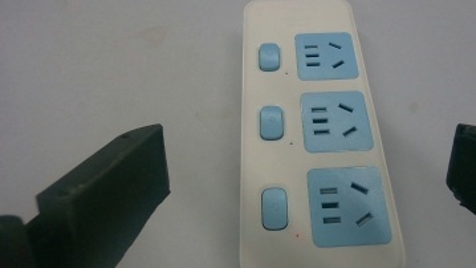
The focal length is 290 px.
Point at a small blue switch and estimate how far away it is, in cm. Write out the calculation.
Pixel: (273, 195)
Endpoints: (274, 189), (274, 230)
Apparent size = 230 − 189 = 41 px
Actual size ≈ 1.7 cm
Distance = focal length × actual size ÷ apparent size = 290 × 1.7 ÷ 41 = 12.0 cm
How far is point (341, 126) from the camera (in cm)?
14.7
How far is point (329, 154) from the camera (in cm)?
14.0
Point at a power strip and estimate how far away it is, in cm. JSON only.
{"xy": [321, 227], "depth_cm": 12.5}
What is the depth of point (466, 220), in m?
0.15
